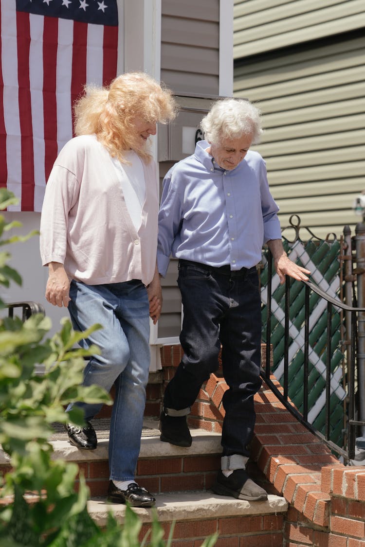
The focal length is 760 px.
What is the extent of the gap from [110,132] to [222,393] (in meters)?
1.50

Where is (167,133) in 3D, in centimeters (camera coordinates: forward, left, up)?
(430, 9, 79)

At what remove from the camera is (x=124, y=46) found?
14.8 feet

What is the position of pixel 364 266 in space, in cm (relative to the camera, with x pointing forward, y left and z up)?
(533, -128, 5)

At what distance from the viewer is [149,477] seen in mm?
3607

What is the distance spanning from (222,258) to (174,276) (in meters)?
1.01

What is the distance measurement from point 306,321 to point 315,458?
696 millimetres

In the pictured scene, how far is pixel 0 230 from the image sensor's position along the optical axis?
1158mm

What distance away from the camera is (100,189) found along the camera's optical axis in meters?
3.12

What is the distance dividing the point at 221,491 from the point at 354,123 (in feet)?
13.3

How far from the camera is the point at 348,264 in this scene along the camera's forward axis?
5559 millimetres

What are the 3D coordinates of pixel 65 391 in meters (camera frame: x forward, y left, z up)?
(1.22, 0.19, -0.19)

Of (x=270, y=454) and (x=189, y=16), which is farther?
(x=189, y=16)

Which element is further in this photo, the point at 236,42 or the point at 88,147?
the point at 236,42

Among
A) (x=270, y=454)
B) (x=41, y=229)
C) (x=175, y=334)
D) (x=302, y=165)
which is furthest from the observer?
(x=302, y=165)

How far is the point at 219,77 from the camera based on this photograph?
457 centimetres

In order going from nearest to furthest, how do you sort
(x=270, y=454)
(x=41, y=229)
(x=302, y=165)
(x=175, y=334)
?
1. (x=41, y=229)
2. (x=270, y=454)
3. (x=175, y=334)
4. (x=302, y=165)

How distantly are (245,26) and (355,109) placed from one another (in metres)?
1.66

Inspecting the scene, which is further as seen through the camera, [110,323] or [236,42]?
[236,42]

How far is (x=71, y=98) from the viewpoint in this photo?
172 inches

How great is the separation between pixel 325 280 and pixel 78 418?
469 centimetres

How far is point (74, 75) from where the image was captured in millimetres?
4383

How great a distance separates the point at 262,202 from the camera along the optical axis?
3.71m
